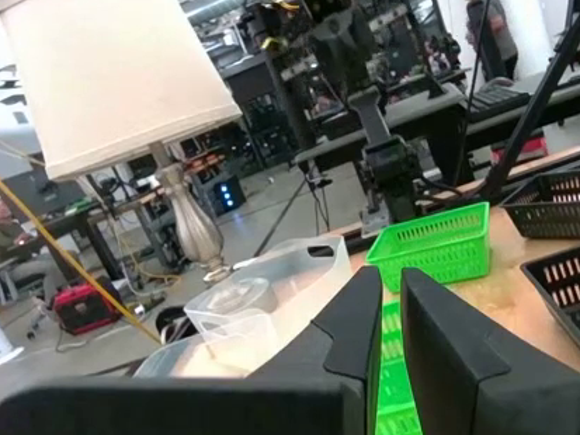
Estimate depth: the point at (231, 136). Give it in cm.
about 484 cm
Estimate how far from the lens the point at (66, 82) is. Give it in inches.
about 21 in
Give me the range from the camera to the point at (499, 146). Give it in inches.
about 41 in
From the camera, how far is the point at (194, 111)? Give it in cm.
about 55 cm
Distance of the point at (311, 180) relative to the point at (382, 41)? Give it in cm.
about 74 cm
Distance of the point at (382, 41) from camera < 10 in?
nope
